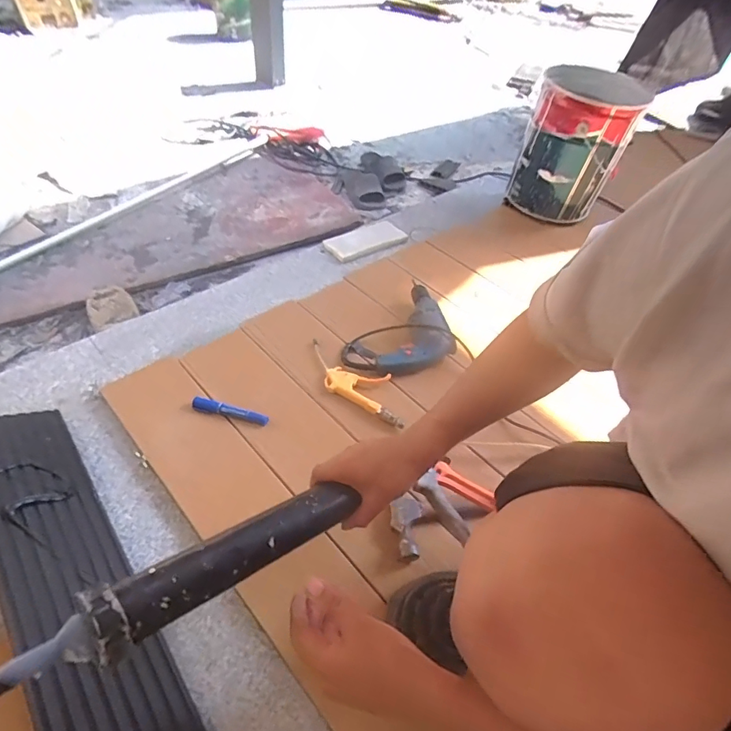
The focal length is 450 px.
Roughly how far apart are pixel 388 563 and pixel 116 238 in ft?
3.78

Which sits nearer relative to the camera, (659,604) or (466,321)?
(659,604)

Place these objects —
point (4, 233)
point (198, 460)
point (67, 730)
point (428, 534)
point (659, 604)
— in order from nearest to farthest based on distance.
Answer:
point (659, 604) → point (67, 730) → point (428, 534) → point (198, 460) → point (4, 233)

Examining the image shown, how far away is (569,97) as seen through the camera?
114.7 cm

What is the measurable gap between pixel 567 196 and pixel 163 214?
1184mm

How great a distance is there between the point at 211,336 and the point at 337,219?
0.61 meters

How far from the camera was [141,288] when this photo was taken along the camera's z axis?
1.15 m

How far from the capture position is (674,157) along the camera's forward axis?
1916mm

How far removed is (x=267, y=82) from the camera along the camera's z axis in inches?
86.23

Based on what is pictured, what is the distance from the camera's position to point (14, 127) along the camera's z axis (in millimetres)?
1560

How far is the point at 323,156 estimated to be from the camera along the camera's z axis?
172.9 centimetres

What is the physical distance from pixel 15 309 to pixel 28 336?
0.09 m

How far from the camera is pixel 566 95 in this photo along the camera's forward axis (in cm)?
115.9

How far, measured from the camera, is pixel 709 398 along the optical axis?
22.6cm

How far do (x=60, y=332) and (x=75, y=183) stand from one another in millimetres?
719

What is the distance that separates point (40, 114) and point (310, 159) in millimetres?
983

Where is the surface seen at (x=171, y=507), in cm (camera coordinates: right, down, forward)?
(-31.5, 23.1, 71.2)

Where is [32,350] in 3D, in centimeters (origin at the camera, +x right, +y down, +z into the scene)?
(-75.8, -3.3, 101.0)

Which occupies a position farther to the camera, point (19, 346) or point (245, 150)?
point (245, 150)

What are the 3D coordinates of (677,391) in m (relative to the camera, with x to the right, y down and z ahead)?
(0.166, 0.014, 0.243)

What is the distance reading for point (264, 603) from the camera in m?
0.63

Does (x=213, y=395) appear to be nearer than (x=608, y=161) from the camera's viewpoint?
Yes

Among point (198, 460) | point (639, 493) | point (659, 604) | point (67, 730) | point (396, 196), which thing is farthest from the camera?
point (396, 196)
